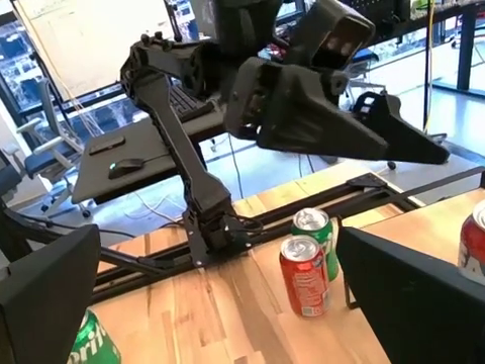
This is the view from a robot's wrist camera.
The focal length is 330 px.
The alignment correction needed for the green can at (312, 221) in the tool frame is 6.7 inches right and 7.2 inches down.
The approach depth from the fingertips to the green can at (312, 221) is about 14.3 inches.
